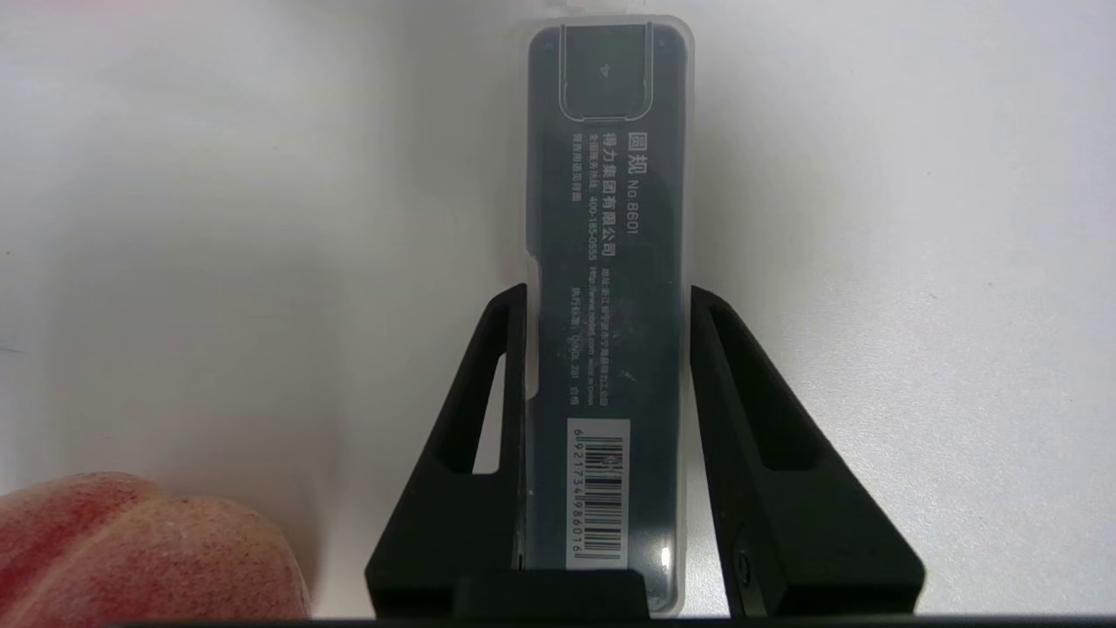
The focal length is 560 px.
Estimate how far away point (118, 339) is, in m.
0.14
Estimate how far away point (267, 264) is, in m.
0.14
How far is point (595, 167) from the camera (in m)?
0.12
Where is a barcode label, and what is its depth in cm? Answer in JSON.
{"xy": [597, 493], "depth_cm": 12.3}
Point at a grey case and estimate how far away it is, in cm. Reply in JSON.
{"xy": [605, 262], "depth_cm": 12.1}
